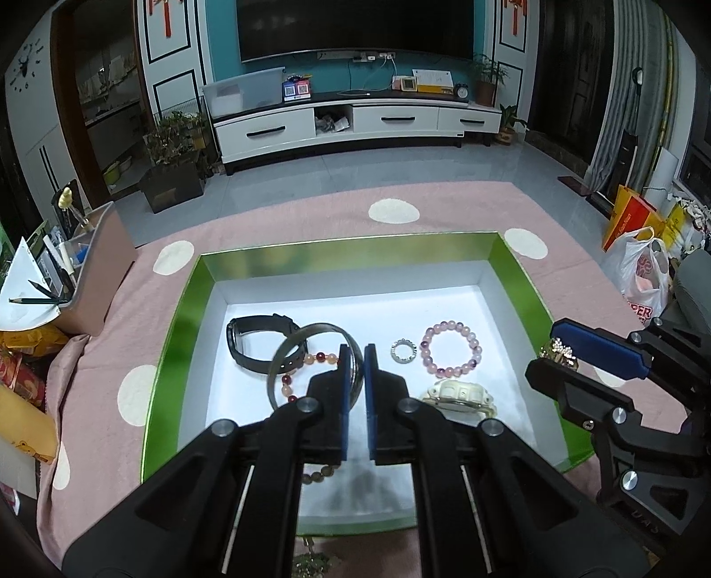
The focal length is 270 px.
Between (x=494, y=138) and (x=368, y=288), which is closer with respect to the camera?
(x=368, y=288)

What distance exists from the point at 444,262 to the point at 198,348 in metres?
0.233

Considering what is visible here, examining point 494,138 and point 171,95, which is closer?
point 171,95

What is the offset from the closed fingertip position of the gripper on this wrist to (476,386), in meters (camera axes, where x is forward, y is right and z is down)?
(0.034, 0.083, 0.037)

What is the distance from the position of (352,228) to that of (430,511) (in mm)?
336

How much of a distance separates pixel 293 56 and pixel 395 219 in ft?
5.760

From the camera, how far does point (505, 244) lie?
215mm

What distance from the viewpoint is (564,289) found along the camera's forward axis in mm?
272

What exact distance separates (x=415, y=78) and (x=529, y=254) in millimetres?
1937

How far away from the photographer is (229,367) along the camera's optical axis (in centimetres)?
22.0

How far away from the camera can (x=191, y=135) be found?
1.342 metres

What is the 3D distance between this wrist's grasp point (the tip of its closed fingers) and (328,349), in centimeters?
10.9

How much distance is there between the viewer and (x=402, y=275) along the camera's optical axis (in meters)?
0.257

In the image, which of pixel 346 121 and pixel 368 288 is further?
pixel 346 121

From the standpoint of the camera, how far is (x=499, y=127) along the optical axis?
5.661 ft

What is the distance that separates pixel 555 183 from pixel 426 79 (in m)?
1.224

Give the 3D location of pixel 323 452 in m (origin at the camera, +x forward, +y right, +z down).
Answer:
(0.067, -0.009, 0.049)

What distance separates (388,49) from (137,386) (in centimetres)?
209.8

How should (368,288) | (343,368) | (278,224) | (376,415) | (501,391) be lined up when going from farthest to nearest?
(278,224), (368,288), (501,391), (343,368), (376,415)

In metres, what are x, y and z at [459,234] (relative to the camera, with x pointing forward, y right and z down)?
(0.226, 0.091, -0.042)

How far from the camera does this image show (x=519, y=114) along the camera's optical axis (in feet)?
6.271

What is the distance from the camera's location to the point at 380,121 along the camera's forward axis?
60.20 inches

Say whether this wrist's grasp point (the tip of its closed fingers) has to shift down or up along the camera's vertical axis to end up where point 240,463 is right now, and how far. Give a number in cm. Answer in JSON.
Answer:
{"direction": "down", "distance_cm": 1.9}

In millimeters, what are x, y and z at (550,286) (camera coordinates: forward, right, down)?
(276, 242, 6)

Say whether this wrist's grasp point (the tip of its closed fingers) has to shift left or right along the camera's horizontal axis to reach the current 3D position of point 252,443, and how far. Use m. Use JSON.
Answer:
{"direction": "left", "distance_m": 0.031}

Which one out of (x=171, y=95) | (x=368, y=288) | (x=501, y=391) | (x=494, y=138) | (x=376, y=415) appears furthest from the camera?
(x=494, y=138)

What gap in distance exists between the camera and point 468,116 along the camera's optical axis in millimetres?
1607
